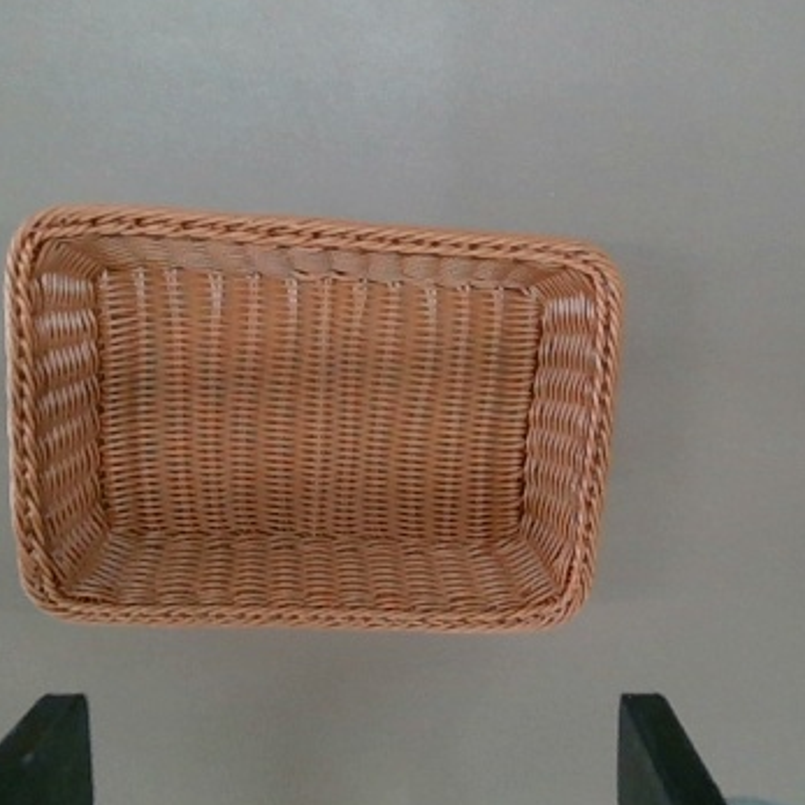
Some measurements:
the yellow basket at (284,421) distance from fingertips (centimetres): 41.5
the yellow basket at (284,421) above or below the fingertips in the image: above
